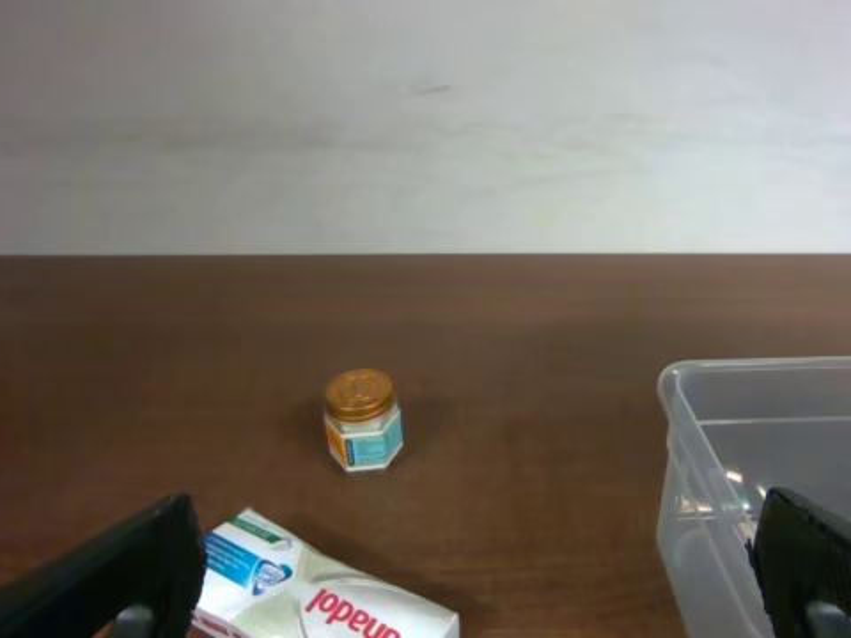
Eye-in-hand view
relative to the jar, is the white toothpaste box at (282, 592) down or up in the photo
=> down
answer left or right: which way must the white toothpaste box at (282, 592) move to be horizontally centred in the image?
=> right
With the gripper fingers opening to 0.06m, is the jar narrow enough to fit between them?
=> Yep.
